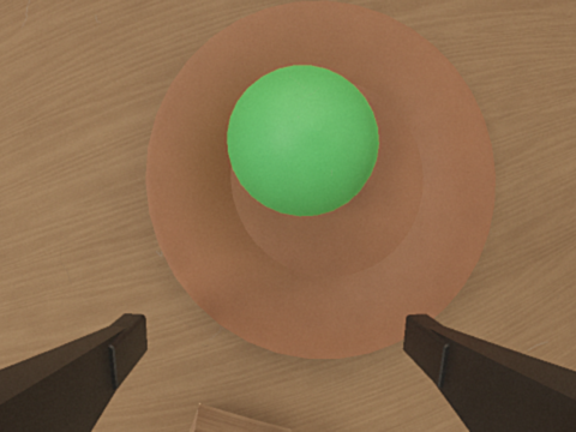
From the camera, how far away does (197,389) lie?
180 mm

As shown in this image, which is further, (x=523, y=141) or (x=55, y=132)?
(x=523, y=141)

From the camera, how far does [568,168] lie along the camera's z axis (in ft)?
0.669

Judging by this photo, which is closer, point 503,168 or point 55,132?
point 55,132

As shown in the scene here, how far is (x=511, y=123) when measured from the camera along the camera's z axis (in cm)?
19.7

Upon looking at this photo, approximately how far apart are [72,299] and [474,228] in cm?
19.9

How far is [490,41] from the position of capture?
0.195 metres

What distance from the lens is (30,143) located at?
0.166m

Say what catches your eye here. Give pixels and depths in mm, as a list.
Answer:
- ball (303,141): 120 mm
- plate (348,250): 183 mm

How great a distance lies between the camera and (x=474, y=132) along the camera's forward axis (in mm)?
178

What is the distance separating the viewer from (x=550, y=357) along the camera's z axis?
0.678 feet

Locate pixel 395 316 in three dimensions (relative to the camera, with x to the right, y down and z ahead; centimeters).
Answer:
(5.0, 4.6, 17.7)

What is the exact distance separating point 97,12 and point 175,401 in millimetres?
202

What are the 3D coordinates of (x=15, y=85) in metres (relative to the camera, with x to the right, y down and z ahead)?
(-0.139, -0.068, 0.163)

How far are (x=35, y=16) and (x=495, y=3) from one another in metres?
0.263

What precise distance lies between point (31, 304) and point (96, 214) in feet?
0.198

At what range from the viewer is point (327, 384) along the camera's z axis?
0.616ft
